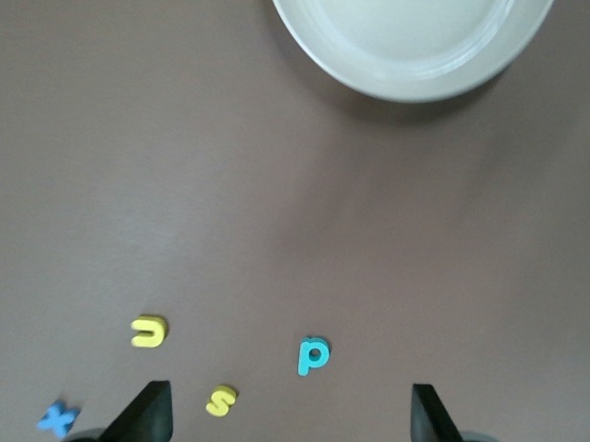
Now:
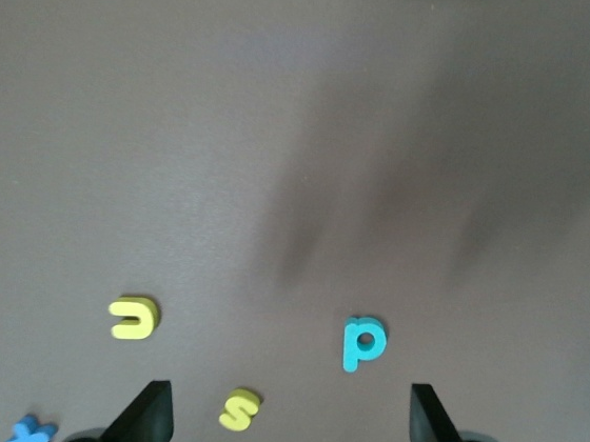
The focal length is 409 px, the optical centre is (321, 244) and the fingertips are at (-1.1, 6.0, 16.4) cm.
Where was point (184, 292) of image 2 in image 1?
[187, 313]
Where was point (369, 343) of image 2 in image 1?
[317, 356]
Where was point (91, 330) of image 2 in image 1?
[114, 340]
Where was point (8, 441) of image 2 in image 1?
[42, 420]
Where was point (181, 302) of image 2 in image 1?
[184, 321]
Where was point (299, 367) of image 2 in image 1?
[266, 371]
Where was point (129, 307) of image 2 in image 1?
[146, 324]
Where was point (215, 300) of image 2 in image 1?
[209, 320]
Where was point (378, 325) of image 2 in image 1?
[324, 344]
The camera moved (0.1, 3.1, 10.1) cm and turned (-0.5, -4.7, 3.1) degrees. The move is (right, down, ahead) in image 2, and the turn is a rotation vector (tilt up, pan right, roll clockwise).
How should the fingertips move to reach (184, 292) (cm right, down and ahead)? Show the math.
Match in image 1: (187, 313)
Lens distortion: small
With the camera's turn undone = (187, 313) rotated by (0.5, 4.7, -3.1) degrees = (227, 314)
Disparity in x = 227 - 184 = 43 px
Pixels from centre = 227 - 321 = -94 px
Depth = (focal length * move right - pixels from centre * move ahead) / disparity = (409 * 0.1 - (-94) * 10.1) / 43 = (40.9 - (-949.4)) / 43 = 990.3 / 43 = 23.0 cm
Right of the camera = (x - centre x) * depth / focal length = (184 - 321) * 23.0 / 409 = -7.7 cm
Down from the camera = (y - centre y) * depth / focal length = (292 - 244) * 23.0 / 409 = 2.7 cm
From the fingertips = (right, down, depth) - fingertips = (-7.7, 2.7, 23.0) - (-1.1, 6.0, 16.4) = (-6.6, -3.3, 6.6) cm
Between the fingers? no
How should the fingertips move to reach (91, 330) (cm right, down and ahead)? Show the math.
Match in image 1: (114, 340)
Lens distortion: small
With the camera's turn undone = (114, 340) rotated by (0.5, 4.7, -3.1) degrees = (160, 343)
Disparity in x = 160 - 91 = 69 px
Pixels from centre = 160 - 321 = -161 px
Depth = (focal length * move right - pixels from centre * move ahead) / disparity = (409 * 0.1 - (-161) * 10.1) / 69 = (40.9 - (-1626.1)) / 69 = 1667 / 69 = 24.2 cm
Right of the camera ≈ -13.8 cm
Down from the camera ≈ 5.2 cm
From the fingertips = (right, down, depth) - fingertips = (-13.8, 5.2, 24.2) - (-1.1, 6.0, 16.4) = (-12.7, -0.8, 7.8) cm
Between the fingers? no
